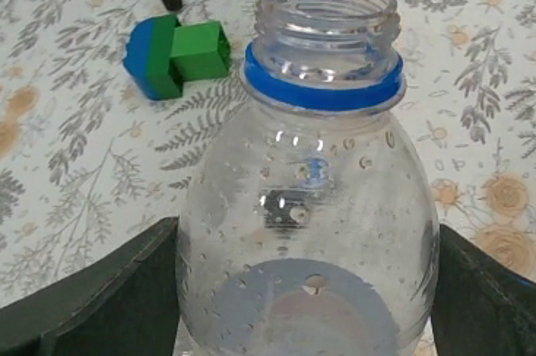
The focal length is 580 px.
If the bottle seen at (311, 229) were pushed straight toward the green block seen at (200, 54), which way would it move from the camera's view, left or right?

left

If the camera fired its flash, would the green block seen at (200, 54) catch less of that light than the bottle seen at (311, 229)?

yes

If a strip of tape covers one side edge of the picture far enough to hide the green block seen at (200, 54) but not the bottle seen at (311, 229), which edge is it on: left or right?

left

Using a heat-style depth colormap where near is light and far is dark, would the bottle seen at (311, 229) or the green block seen at (200, 54) be the lighter patch? Answer the green block seen at (200, 54) or the bottle seen at (311, 229).

the bottle

